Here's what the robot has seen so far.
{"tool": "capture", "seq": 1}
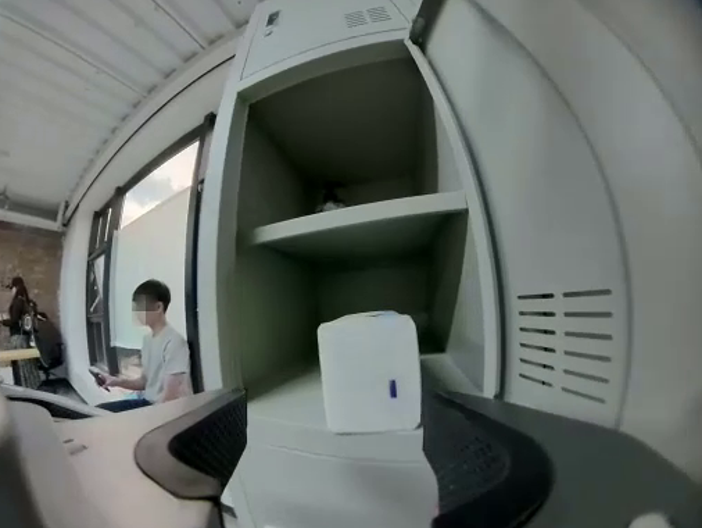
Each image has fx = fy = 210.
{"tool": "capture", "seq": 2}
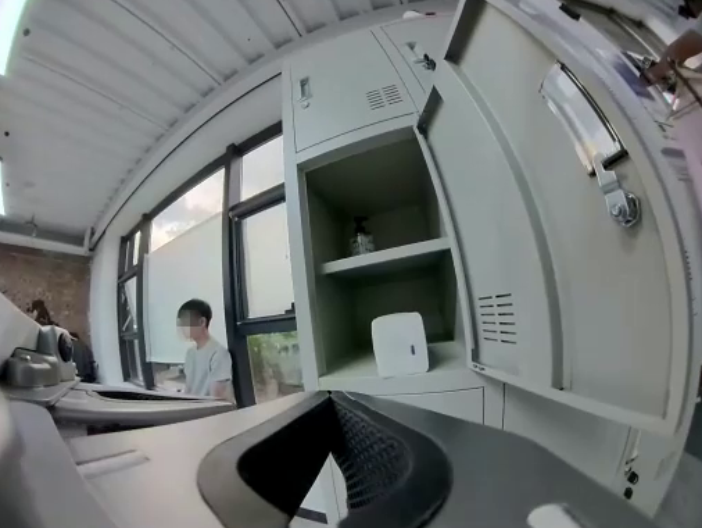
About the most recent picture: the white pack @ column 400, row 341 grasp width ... 8cm.
